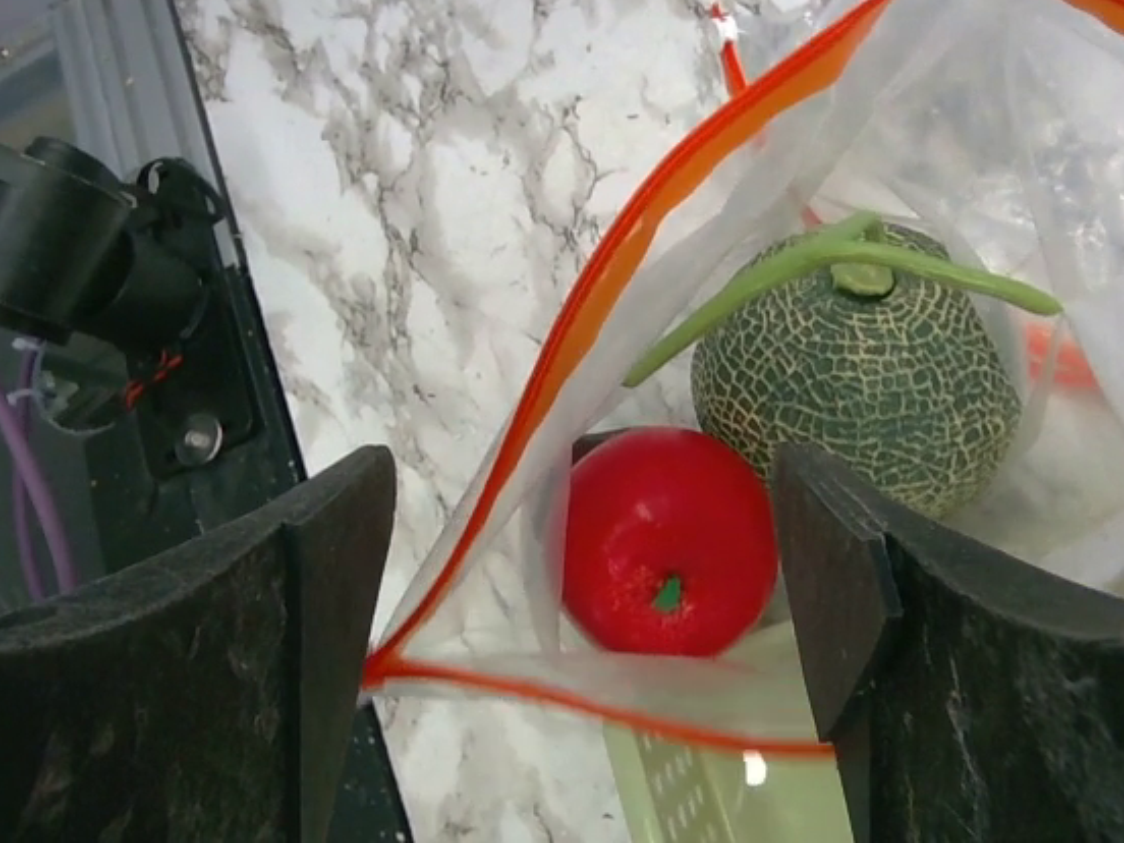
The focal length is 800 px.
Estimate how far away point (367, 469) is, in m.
0.130
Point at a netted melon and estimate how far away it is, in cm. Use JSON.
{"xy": [892, 379], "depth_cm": 25.2}
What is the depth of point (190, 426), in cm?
44.2
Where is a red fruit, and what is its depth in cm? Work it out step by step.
Position in the image: (670, 548)
Edge pixels: (664, 654), (678, 431)
Size in the image = sqrt((678 - 664)**2 + (654 - 431)**2) = 223 px
Actual size ~ 7.0 cm
Depth = focal length * actual size / size in the image = 800 * 7.0 / 223 = 25.1 cm
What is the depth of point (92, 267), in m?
0.370
